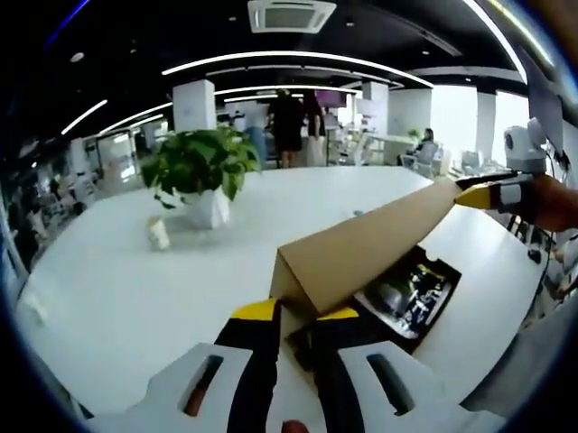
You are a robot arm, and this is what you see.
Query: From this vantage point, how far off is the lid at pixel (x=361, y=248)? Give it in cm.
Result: Approx. 10.6 cm
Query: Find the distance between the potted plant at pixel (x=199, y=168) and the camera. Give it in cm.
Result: Approx. 42.3 cm
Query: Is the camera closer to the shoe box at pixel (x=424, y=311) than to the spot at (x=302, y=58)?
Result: Yes
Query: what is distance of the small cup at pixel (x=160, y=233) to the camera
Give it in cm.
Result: Approx. 43.0 cm
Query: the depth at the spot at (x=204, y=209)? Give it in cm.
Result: Approx. 50.9 cm
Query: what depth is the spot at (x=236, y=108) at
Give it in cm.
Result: Approx. 537.0 cm
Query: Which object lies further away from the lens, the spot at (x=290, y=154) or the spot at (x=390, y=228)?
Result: The spot at (x=290, y=154)
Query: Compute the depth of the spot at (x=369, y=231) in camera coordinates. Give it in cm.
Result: Approx. 11.7 cm
